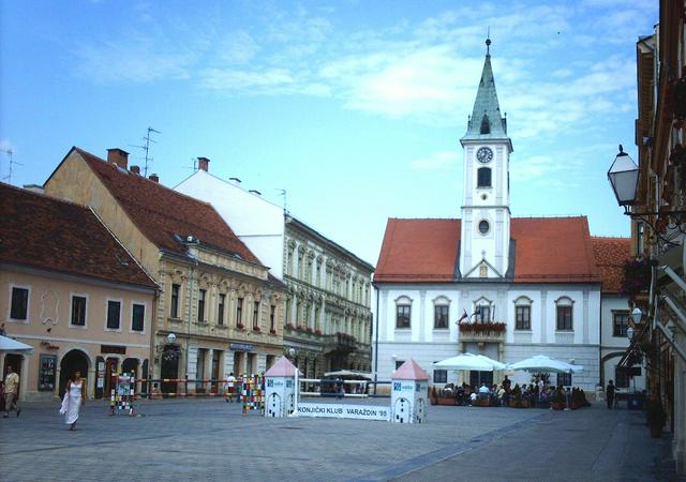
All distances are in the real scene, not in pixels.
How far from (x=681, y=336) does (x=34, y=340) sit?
92.6 feet

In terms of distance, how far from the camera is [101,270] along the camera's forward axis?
40.9 metres

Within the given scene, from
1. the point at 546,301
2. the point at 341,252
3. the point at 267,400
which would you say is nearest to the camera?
the point at 267,400

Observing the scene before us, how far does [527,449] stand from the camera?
65.9 feet

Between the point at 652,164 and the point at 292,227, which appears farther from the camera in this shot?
the point at 292,227

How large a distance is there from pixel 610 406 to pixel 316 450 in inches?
1237

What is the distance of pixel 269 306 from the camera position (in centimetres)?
5756

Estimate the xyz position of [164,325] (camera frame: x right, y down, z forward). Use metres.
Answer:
(-9.00, 4.24, 45.47)

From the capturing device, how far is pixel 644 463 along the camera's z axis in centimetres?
1745

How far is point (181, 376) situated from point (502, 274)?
23.2 meters

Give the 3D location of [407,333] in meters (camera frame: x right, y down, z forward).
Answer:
(4.34, 6.20, 60.31)

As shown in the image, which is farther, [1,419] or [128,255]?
[128,255]

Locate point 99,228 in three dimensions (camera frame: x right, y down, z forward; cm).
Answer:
(-1205, -61, 4456)

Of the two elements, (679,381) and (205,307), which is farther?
(205,307)

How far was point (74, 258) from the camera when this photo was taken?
1560 inches

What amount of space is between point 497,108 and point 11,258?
36917mm

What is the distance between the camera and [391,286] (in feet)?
201

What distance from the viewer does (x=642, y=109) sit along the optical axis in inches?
1158

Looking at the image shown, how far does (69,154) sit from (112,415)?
70.0 feet

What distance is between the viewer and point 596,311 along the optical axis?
57500mm

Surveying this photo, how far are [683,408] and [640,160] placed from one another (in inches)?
835

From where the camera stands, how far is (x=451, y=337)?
5944 centimetres

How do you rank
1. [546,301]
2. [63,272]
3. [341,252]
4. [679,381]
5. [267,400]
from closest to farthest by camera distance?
[679,381]
[267,400]
[63,272]
[546,301]
[341,252]
